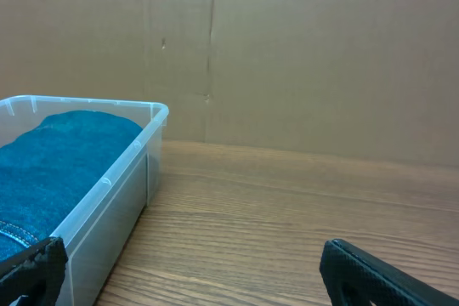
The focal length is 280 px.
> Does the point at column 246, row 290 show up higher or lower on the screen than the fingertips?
Lower
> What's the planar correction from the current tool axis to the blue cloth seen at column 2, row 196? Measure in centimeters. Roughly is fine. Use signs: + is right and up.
-16, -6
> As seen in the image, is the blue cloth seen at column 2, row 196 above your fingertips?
Yep
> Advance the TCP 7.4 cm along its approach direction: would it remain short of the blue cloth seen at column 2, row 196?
Yep
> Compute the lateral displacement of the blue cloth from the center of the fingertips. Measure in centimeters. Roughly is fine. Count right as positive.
-16
